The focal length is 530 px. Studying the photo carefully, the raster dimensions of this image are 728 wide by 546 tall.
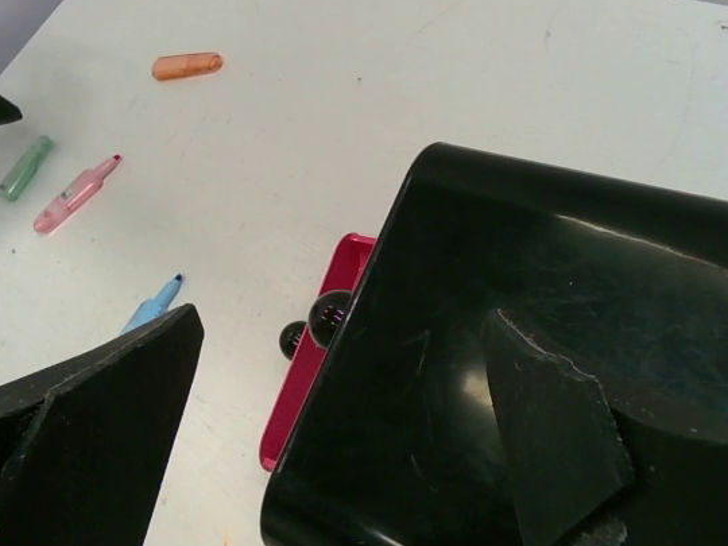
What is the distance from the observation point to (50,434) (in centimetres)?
7.9

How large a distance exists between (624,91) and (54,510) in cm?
45.9

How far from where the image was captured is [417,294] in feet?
0.685

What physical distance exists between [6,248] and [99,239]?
0.416 ft

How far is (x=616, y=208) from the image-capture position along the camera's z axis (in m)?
0.200

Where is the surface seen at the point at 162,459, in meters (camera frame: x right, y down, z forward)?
(-0.048, 0.044, 0.125)

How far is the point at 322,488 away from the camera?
193 mm

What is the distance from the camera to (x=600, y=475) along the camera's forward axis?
0.262 feet

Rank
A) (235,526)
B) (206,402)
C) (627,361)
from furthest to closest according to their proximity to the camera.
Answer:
(206,402)
(235,526)
(627,361)

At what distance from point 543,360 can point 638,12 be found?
0.455m

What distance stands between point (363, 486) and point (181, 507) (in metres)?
0.273

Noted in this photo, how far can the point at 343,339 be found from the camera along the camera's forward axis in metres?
0.211

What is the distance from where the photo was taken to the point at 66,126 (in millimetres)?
612

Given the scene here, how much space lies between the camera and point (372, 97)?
1.604 ft

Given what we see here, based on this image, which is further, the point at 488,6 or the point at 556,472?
the point at 488,6

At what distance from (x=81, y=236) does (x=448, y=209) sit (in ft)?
1.490

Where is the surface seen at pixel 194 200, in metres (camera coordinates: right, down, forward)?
(-0.164, -0.071, 0.509)

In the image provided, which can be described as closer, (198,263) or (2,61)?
(198,263)

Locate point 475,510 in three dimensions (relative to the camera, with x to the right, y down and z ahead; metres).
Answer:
(0.037, 0.078, 0.175)

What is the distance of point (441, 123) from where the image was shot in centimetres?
45.6

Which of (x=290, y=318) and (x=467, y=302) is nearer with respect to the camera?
(x=467, y=302)

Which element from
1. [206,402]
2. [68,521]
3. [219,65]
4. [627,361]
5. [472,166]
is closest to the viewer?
[68,521]

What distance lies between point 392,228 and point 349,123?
0.290 metres
